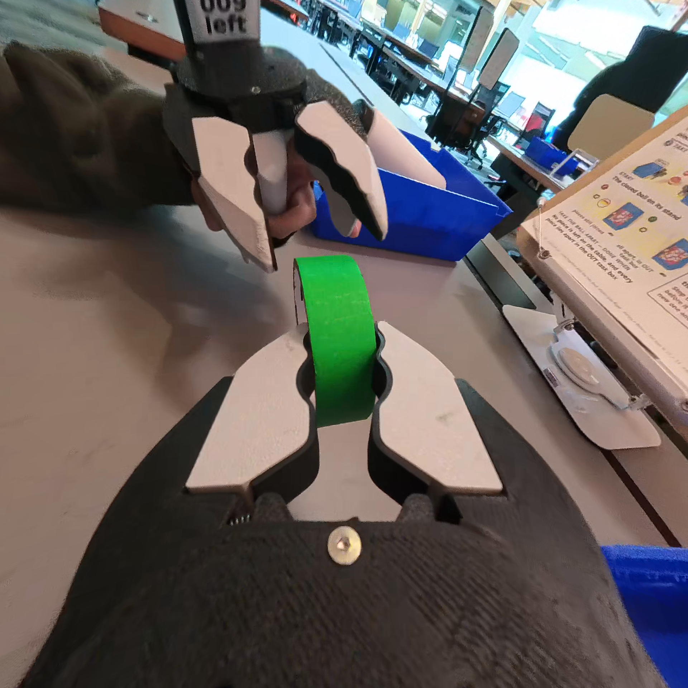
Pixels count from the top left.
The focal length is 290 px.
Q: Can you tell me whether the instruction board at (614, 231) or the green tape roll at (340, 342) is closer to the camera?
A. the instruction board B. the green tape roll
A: B
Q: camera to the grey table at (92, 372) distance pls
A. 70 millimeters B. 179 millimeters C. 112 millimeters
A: B
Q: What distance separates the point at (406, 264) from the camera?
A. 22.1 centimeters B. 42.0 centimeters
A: B
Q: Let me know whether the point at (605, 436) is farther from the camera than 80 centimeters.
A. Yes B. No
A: B
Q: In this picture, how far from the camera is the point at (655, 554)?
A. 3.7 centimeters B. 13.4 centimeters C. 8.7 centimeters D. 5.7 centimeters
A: B
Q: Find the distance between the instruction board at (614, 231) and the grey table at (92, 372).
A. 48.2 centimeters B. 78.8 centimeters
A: A
